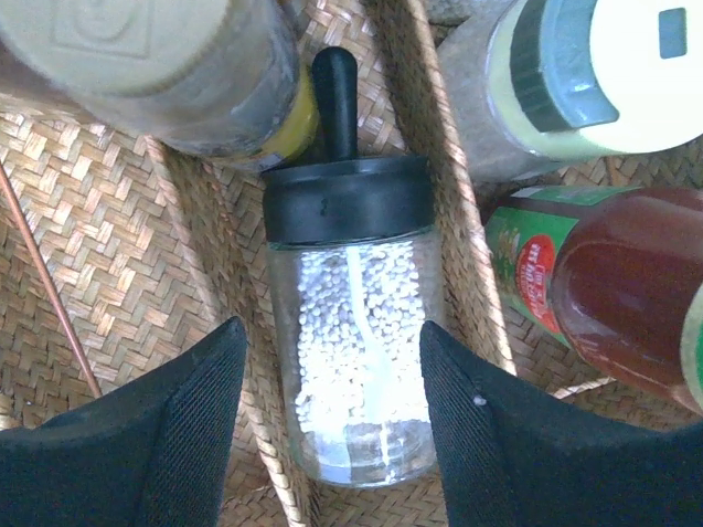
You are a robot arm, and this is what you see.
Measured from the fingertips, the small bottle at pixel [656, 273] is 8.7 centimeters away.
